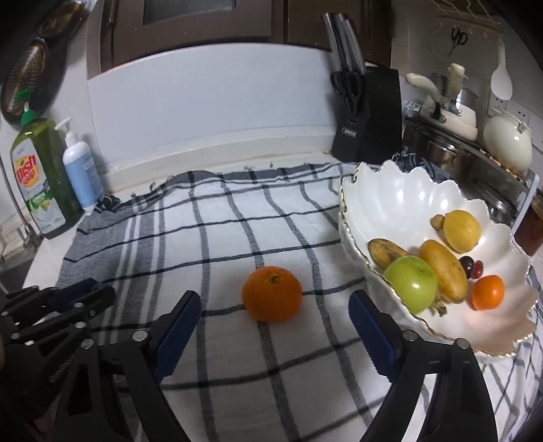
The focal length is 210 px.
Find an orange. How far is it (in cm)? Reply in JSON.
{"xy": [272, 294], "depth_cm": 14.7}
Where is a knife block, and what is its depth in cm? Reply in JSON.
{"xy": [368, 115], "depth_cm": 32.7}
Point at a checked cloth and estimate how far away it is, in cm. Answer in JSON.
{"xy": [237, 217], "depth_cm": 26.9}
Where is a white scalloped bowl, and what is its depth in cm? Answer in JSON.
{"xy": [400, 197], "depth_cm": 25.9}
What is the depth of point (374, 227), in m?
0.236
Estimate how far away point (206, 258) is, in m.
0.217
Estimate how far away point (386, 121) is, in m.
0.342
